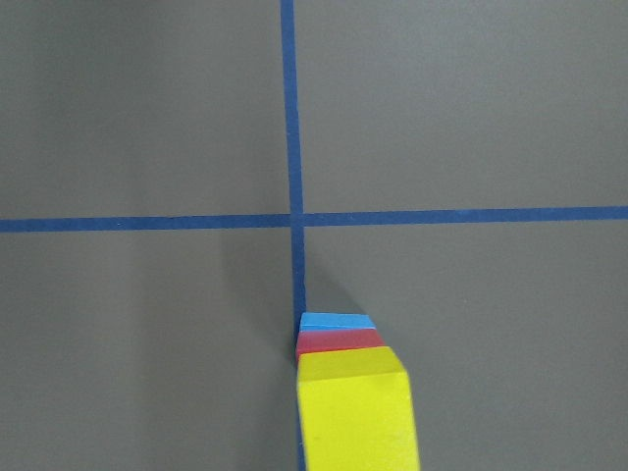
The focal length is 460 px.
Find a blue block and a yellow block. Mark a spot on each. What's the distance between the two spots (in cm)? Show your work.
Blue block: pixel (312, 321), depth ≈ 32.0 cm
Yellow block: pixel (356, 412), depth ≈ 20.4 cm
Offset across the image ≈ 2.8 cm
Depth offset = 32.0 - 20.4 = 11.6 cm
Distance = √(offset across the image² + depth offset²) = √(2.8² + 11.6²) = 11.9 cm
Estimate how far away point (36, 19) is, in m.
0.347
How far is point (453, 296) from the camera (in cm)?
34.8
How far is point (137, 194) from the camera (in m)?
0.349
